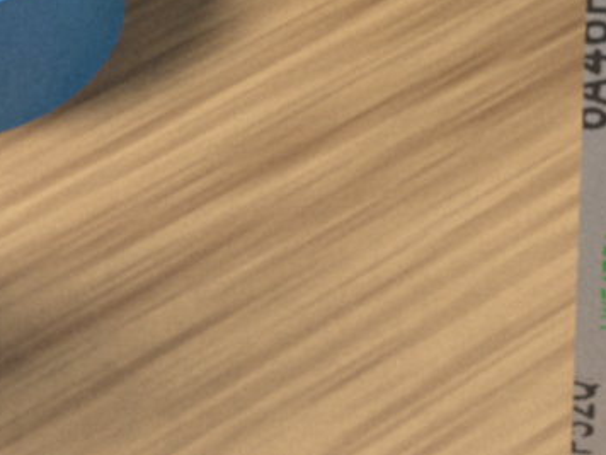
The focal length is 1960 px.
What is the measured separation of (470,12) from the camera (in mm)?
598

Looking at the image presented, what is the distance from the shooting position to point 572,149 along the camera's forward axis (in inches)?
22.03

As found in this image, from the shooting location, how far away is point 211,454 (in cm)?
50.5

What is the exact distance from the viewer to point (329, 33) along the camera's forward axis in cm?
59.7
